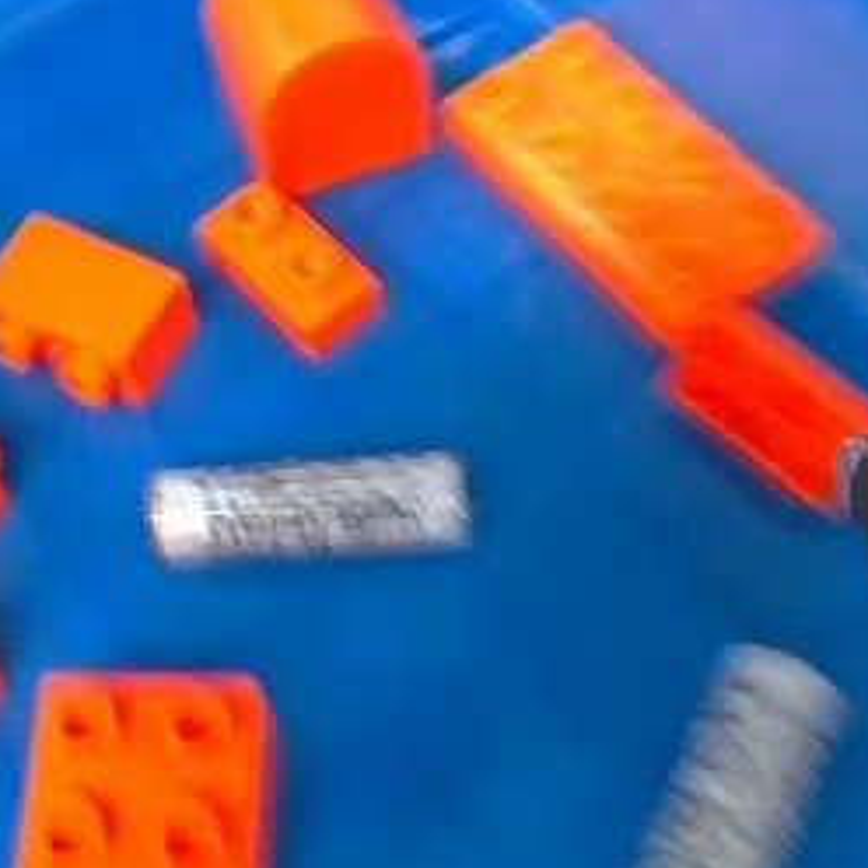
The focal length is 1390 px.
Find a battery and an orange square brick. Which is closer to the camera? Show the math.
Battery: pixel (383, 505), depth: about 20.6 cm
Orange square brick: pixel (148, 768), depth: about 18.4 cm
Comparison: 18.4 < 20.6
Answer: orange square brick
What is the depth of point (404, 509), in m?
0.206
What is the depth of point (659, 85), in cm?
23.1
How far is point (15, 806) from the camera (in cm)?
20.1
